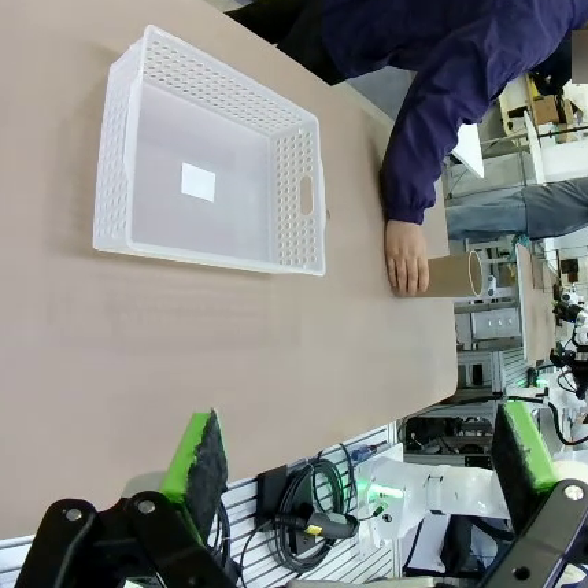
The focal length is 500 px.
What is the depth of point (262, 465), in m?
0.564
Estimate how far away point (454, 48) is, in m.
0.770
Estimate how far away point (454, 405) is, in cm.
231.6
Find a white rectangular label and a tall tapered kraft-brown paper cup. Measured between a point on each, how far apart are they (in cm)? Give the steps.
White rectangular label: pixel (198, 182), depth ≈ 53.6 cm
Tall tapered kraft-brown paper cup: pixel (457, 273), depth ≈ 89.2 cm
Difference across the image ≈ 38.4 cm
Depth difference = 89.2 - 53.6 = 35.6 cm
Distance = √(difference across the image² + depth difference²) = √(38.4² + 35.6²) = 52.4 cm
